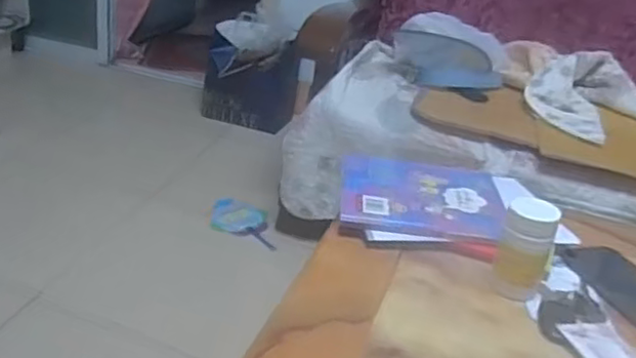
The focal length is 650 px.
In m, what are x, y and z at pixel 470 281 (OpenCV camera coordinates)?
(0.167, 0.116, 0.787)

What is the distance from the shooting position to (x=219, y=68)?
7.077 feet

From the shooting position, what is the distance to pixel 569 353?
70.3 centimetres

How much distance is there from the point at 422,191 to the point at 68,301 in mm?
908

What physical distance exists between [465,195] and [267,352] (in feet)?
1.285

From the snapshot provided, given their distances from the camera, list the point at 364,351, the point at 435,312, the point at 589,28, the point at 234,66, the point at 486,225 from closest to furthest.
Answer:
the point at 364,351 → the point at 435,312 → the point at 486,225 → the point at 589,28 → the point at 234,66

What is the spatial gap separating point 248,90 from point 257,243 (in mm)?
693

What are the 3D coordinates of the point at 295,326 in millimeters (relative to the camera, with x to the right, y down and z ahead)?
(-26, 148, 665)

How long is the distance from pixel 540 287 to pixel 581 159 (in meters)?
0.670

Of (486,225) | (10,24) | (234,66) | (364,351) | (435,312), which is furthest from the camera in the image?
(10,24)

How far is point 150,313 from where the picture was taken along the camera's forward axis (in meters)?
1.537

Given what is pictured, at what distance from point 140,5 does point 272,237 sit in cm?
148.3

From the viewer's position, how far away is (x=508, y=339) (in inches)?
28.04

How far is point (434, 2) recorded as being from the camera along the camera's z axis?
1.819 meters

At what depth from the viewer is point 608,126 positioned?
1515mm

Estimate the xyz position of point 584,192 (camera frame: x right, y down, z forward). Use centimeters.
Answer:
(50.5, 2.3, 138.4)

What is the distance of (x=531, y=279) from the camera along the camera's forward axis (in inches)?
29.97

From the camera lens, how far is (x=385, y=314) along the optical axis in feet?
2.309

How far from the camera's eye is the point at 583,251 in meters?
0.872

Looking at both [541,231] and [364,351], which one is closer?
[364,351]

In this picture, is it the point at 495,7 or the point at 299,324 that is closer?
the point at 299,324

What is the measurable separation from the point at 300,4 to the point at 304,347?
1661 mm

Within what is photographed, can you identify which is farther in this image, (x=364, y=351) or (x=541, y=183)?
(x=541, y=183)
